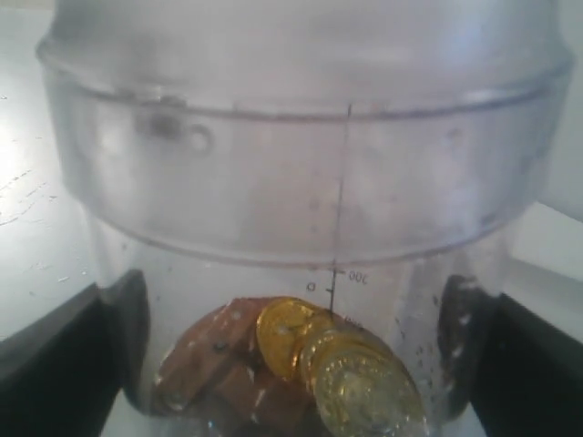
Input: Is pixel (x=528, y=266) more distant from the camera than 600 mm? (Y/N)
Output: N
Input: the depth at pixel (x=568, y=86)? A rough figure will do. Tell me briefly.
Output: 404 mm from the camera.
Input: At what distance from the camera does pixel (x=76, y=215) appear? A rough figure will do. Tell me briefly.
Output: About 285 mm from the camera.
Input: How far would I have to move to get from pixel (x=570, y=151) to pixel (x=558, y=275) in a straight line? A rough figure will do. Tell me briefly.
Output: Straight line: 155 mm.
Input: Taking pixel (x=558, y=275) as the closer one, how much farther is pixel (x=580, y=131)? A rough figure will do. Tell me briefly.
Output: About 90 mm further away.
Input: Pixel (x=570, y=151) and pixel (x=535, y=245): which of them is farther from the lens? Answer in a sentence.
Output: I think pixel (x=570, y=151).
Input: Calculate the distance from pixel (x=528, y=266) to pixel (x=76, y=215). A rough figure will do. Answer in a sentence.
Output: My estimate is 305 mm.
